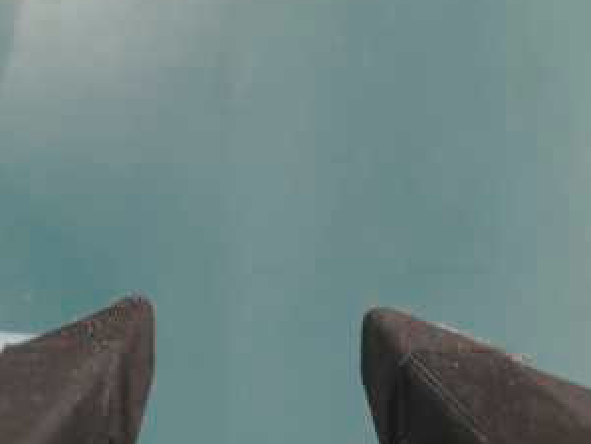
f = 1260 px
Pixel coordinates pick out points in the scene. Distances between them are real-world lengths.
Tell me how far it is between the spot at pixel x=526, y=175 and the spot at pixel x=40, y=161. Around 0.147 m.
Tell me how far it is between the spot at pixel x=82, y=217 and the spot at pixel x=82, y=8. Around 0.101 m.
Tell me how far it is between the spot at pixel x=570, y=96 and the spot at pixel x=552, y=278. Around 0.085 m.
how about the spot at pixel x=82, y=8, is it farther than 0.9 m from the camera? Nope.
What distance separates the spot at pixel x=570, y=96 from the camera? Around 0.421 m.
